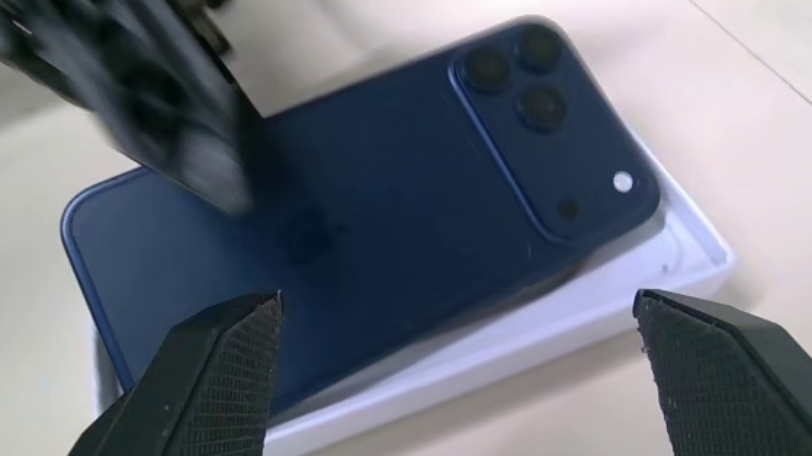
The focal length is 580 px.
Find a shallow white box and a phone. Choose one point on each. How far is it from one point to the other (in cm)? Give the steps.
Shallow white box: at (676, 251), depth: about 17.4 cm
Phone: at (443, 186), depth: about 16.4 cm
Difference in the image plane: about 7.4 cm
Depth difference = 17.4 - 16.4 = 1.0 cm
Distance = sqrt(difference in the image plane^2 + depth difference^2) = sqrt(7.4^2 + 1.0^2) = 7.5 cm
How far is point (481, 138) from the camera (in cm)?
17.0
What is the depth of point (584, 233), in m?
0.166
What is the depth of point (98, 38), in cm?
11.0
